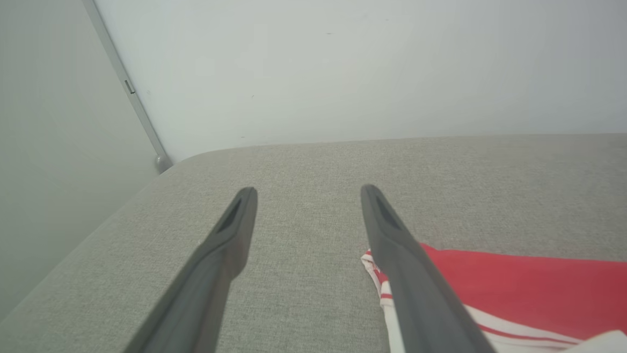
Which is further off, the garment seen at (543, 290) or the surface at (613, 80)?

The surface at (613, 80).

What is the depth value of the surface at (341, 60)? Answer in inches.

23.1 inches.

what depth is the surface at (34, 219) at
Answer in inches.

20.6 inches.

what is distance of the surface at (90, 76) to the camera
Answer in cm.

63.0 centimeters.

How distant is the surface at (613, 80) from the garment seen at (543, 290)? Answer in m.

0.613 meters.

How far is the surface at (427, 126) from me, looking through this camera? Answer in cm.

62.0 centimeters.

